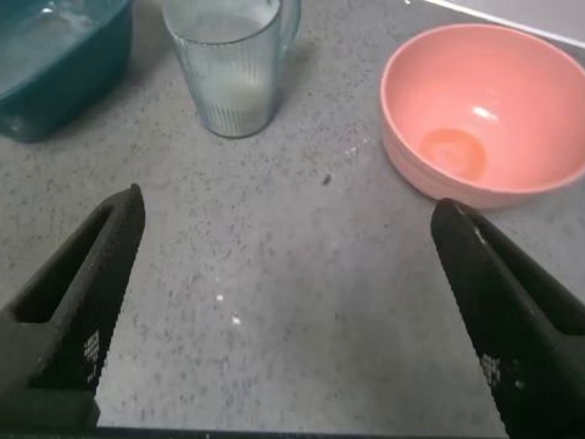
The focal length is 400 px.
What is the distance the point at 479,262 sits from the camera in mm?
102

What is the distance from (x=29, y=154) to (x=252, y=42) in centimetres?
23.7

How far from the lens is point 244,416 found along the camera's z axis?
255 mm

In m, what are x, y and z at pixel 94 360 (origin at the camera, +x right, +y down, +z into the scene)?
(-0.043, 0.030, 0.081)

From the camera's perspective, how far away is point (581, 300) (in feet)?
0.984

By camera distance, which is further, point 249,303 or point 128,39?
point 128,39

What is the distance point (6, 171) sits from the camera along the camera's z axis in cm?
33.4

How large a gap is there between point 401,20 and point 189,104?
0.797 ft

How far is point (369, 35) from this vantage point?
41.9 centimetres

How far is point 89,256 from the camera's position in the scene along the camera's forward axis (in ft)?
0.284

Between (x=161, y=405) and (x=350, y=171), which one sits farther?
(x=350, y=171)

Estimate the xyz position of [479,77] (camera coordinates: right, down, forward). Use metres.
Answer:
(0.152, -0.116, 0.339)

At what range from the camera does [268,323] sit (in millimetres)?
283

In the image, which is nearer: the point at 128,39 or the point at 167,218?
the point at 167,218

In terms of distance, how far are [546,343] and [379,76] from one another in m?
0.356

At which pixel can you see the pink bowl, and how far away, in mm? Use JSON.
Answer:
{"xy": [495, 110], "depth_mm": 344}

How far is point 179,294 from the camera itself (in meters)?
0.290

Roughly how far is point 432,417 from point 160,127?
317mm
